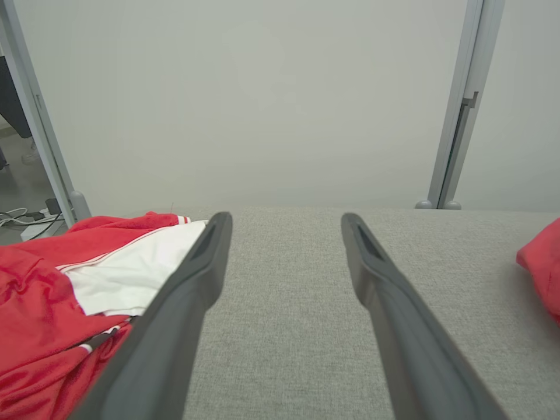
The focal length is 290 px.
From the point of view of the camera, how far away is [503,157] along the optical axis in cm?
62.2

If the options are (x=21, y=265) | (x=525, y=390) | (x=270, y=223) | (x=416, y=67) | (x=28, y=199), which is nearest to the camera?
(x=525, y=390)

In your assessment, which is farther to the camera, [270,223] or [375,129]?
[375,129]

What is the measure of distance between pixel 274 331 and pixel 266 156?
517mm

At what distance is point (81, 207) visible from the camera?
33.32 inches

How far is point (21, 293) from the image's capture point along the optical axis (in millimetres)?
230

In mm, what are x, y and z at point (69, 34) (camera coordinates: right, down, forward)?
(-464, -388, 623)

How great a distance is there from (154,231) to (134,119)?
49.8 centimetres

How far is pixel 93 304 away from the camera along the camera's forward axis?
0.238 metres

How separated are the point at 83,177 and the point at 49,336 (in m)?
0.724

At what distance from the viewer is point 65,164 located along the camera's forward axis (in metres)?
0.787

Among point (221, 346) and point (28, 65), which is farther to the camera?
point (28, 65)

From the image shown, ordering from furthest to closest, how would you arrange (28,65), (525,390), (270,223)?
(28,65) → (270,223) → (525,390)

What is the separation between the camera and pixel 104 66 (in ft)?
2.125

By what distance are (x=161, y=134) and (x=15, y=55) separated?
40.6 cm

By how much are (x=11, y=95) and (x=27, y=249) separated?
1589 millimetres

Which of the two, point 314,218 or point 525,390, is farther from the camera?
point 314,218

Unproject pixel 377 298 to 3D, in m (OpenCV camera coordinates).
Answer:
(0.026, 0.024, 0.075)

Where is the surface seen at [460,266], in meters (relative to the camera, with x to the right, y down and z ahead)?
(0.189, 0.059, 0.288)

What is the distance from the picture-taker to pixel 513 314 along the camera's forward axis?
0.229 m

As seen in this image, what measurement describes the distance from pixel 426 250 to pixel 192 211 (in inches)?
13.79

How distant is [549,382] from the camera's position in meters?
0.180

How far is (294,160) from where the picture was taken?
2.280ft
